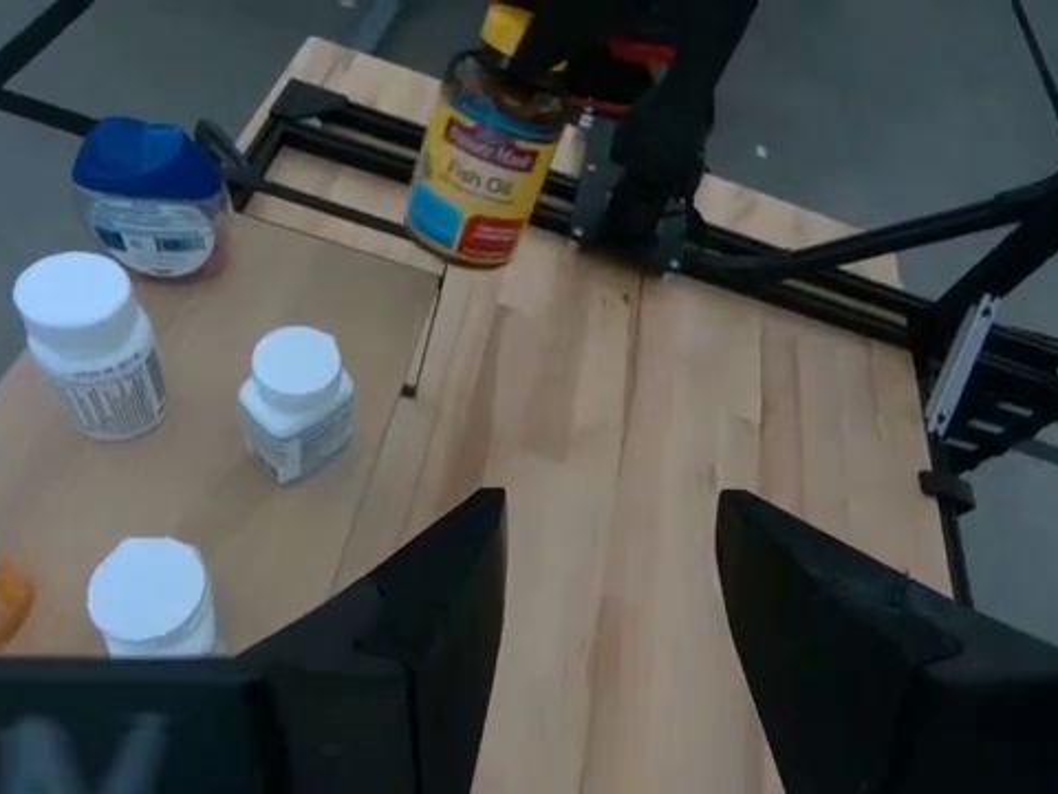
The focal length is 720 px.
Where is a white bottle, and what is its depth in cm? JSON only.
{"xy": [84, 318], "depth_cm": 30.0}
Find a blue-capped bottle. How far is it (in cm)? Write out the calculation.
Pixel: (153, 206)
Edges: (149, 124), (149, 274)
Size in pixels = 274 − 124 = 150 px
True size ≈ 8.5 cm
Distance from the camera = focal length × true size / size in pixels = 720 × 8.5 / 150 = 40.8 cm
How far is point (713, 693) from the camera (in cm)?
54.3
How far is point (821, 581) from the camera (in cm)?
7.5
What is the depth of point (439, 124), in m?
0.390
